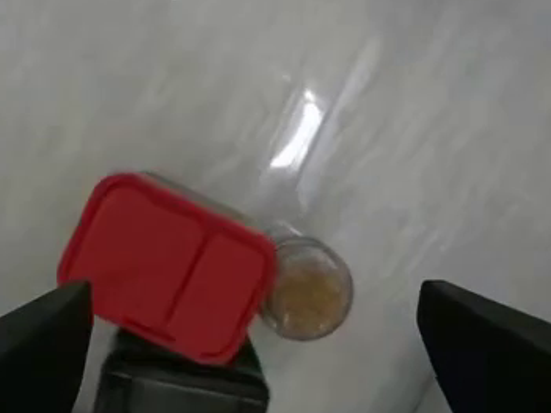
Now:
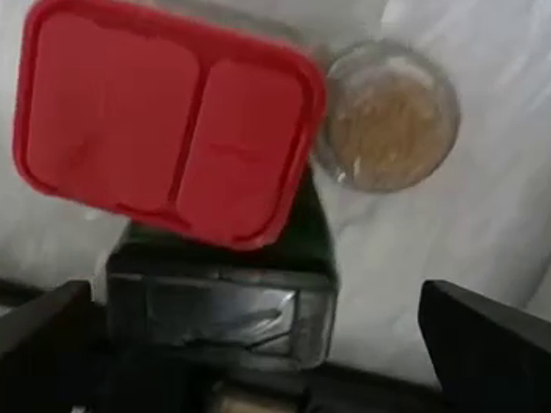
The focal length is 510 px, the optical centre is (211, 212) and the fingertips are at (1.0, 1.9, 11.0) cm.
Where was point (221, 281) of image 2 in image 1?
[188, 386]
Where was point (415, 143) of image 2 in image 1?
[324, 307]
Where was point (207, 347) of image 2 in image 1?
out of view
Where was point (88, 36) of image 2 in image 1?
[140, 206]
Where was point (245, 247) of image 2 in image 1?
[208, 362]
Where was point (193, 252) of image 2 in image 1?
[171, 362]
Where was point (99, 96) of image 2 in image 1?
[135, 244]
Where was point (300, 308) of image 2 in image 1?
out of view
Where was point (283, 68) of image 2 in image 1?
[254, 247]
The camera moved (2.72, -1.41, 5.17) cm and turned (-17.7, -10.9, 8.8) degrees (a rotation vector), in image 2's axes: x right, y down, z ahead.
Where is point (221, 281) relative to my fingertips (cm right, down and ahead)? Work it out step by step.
Match in image 1: (188, 386)
Lens distortion: small
Corrected for the turn = (188, 386) rotated by (17.7, 10.9, -8.8) degrees = (299, 217)
Shift in x = 299 - 221 = 78 px
Pixels from centre = 299 - 211 = 88 px
Depth = (focal length * move right - pixels from centre * move ahead) / shift = (510 * 2.72 - 88 * 5.17) / 78 = (1387.2 - 454.96) / 78 = 932.24 / 78 = 12.0 cm
Right of the camera = (x - centre x) * depth / focal length = (221 - 211) * 12.0 / 510 = 0.2 cm
Down from the camera = (y - centre y) * depth / focal length = (281 - 212) * 12.0 / 510 = 1.6 cm
Offset = (right, down, depth) - fingertips = (0.2, 1.6, 12.0) - (1.0, 1.9, 11.0) = (-0.8, -0.3, 1.0) cm
Would the fingertips close on that exact spot? maybe
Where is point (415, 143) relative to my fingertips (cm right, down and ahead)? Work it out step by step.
Match in image 1: (324, 307)
Lens distortion: small
Corrected for the turn = (324, 307) rotated by (17.7, 10.9, -8.8) degrees = (433, 122)
Shift in y = 122 - 143 = -21 px
Pixels from centre = 122 - 212 = -90 px
Depth = (focal length * move down - pixels from centre * move ahead) / shift = (510 * (-1.41) - (-90) * 5.17) / (-21) = (-719.1 - (-465.3)) / (-21) = -253.8 / (-21) = 12.1 cm
Right of the camera = (x - centre x) * depth / focal length = (415 - 211) * 12.1 / 510 = 4.8 cm
Down from the camera = (y - centre y) * depth / focal length = (143 - 212) * 12.1 / 510 = -1.6 cm
Offset = (right, down, depth) - fingertips = (4.8, -1.6, 12.1) - (1.0, 1.9, 11.0) = (3.8, -3.5, 1.1) cm
Would the fingertips close on that exact spot? no
